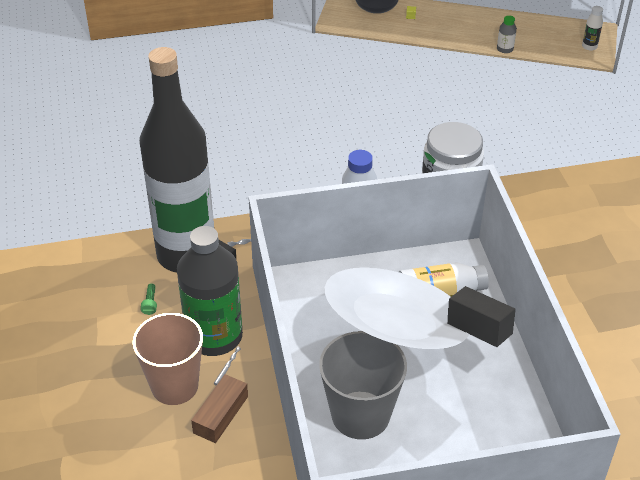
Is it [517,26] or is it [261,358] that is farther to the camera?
[517,26]

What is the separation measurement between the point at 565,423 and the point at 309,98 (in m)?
1.842

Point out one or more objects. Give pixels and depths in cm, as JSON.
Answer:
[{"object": "bottle", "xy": [211, 291], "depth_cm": 117.6}, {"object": "block", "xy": [481, 316], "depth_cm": 114.7}]

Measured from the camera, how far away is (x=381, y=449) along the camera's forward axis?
3.804 ft

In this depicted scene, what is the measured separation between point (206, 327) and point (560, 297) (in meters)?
0.434

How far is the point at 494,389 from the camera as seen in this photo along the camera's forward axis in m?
1.216

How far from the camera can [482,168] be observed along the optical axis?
1.306 meters

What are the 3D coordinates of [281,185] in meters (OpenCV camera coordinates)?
(-0.094, -0.133, 2.641)

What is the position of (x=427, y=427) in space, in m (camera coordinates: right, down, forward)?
(0.117, 0.204, 1.180)

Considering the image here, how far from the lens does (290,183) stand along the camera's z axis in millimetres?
2646

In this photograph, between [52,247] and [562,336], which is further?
[52,247]

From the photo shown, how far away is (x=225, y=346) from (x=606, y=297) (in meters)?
0.467

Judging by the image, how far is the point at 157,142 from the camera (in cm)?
121.0

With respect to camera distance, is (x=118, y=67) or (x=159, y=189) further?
(x=118, y=67)

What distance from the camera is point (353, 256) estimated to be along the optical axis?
4.474ft

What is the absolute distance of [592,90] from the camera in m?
2.914

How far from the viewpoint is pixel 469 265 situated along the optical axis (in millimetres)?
1353

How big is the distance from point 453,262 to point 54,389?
0.506m
